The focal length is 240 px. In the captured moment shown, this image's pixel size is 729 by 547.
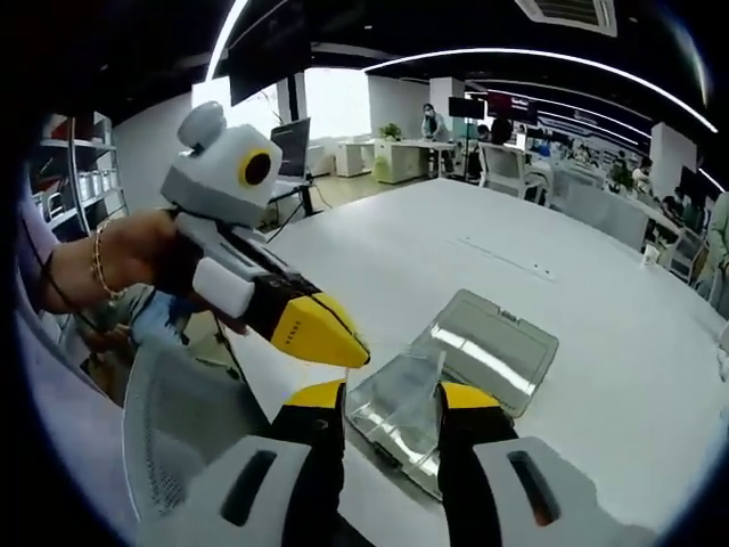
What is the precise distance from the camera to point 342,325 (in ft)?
0.403

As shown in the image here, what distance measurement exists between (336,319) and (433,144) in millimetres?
4234

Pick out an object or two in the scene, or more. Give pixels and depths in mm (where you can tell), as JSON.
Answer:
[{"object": "box", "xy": [399, 416], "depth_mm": 223}, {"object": "bracelet", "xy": [96, 256]}]

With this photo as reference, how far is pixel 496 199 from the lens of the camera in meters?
0.932

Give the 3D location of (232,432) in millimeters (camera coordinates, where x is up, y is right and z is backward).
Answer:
(-185, -178, -201)

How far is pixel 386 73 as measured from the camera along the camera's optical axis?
13.876 feet

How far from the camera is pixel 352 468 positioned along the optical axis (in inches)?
7.96

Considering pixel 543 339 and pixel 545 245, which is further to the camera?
pixel 545 245

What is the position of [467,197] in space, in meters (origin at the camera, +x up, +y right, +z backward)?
(0.345, 0.368, -0.950)

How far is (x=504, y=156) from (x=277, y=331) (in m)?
2.195

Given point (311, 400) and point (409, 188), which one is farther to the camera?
point (409, 188)

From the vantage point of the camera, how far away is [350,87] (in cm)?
403.9

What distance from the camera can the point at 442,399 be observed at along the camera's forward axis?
9.3cm

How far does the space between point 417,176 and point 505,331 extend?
440.7 centimetres

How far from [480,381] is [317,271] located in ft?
1.316

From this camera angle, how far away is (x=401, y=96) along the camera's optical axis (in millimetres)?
4769

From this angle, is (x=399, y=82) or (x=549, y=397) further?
(x=399, y=82)

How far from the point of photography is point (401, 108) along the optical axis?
4948 millimetres
